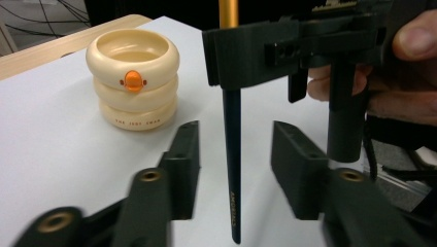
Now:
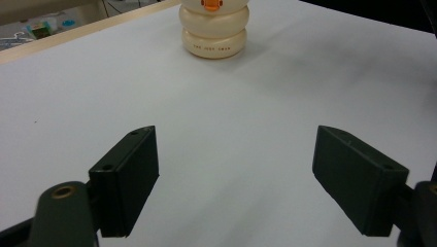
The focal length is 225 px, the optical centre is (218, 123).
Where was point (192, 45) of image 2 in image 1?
[114, 119]
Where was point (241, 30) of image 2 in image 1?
[171, 98]
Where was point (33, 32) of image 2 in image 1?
out of view
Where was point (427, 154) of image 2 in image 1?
hidden
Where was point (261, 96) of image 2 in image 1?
[199, 177]
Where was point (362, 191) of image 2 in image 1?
on the gripper
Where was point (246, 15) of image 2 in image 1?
[175, 82]
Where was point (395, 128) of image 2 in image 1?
hidden
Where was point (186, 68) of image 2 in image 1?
[109, 147]
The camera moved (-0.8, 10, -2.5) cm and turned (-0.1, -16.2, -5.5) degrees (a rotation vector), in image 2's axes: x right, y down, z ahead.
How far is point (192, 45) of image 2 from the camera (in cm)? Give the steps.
Match in image 1: (114, 119)
Lens distortion: small
Corrected for the turn = (114, 119) rotated by (0.1, 16.2, 5.5) degrees = (185, 113)
Parallax in y = 113 - 45 = 68 px
Pixels from centre = 113 - 123 = -10 px
Depth = (focal length × move down - pixels from centre × move ahead) / parallax = (225 × 10 - (-10) × (-2.5)) / 68 = (2250 - 25) / 68 = 2225 / 68 = 32.7 cm
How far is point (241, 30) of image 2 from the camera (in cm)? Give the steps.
Match in image 1: (171, 98)
Lens distortion: small
Corrected for the turn = (171, 98) rotated by (0.1, 16.2, 5.5) degrees = (238, 97)
Parallax in y = 97 - 30 = 67 px
Pixels from centre = 97 - 123 = -26 px
Depth = (focal length × move down - pixels from centre × move ahead) / parallax = (225 × 10 - (-26) × (-2.5)) / 67 = (2250 - 65) / 67 = 2185 / 67 = 32.6 cm
